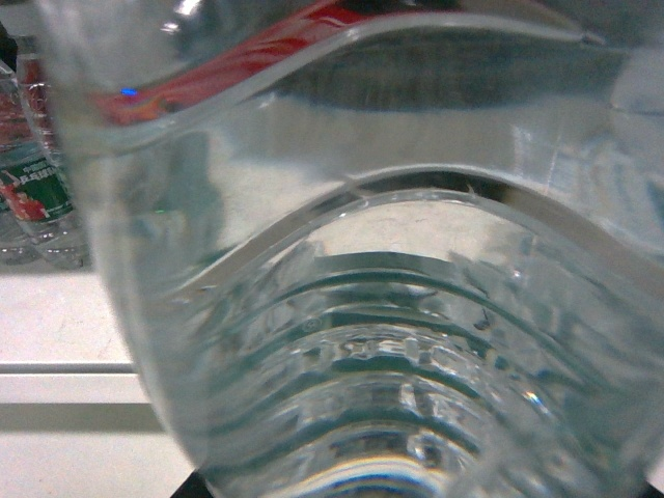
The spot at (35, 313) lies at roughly 14.3 inches from the camera.
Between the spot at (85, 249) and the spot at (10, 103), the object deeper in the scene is the spot at (85, 249).
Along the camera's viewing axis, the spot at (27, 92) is 11.7 inches out.
